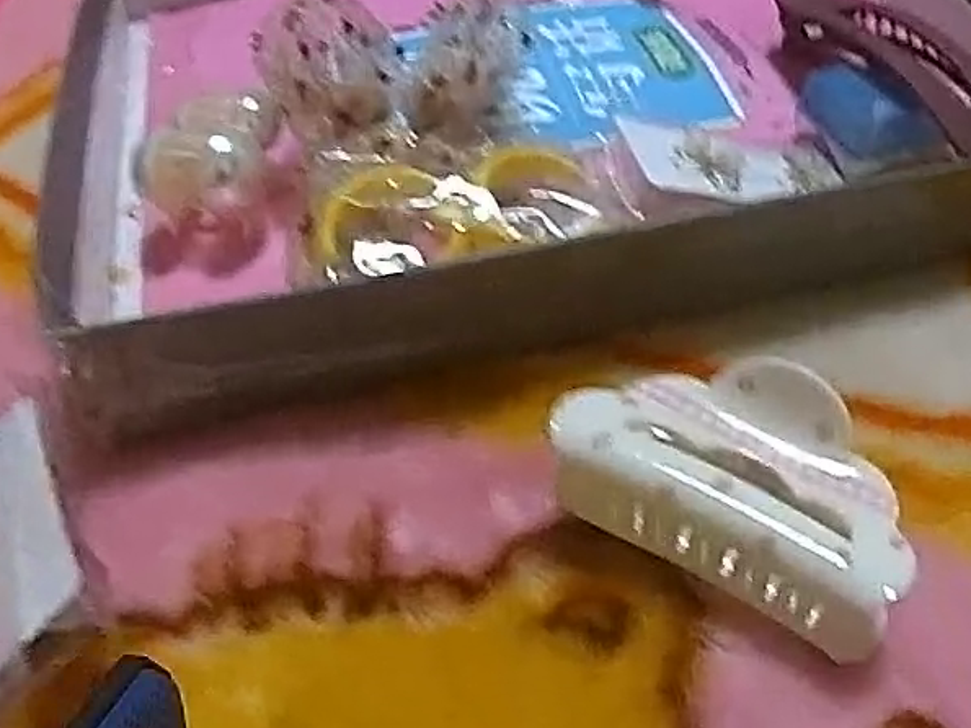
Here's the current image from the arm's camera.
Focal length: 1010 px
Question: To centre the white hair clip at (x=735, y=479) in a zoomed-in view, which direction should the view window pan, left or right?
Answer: right

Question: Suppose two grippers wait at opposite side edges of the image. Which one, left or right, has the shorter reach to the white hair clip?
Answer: right

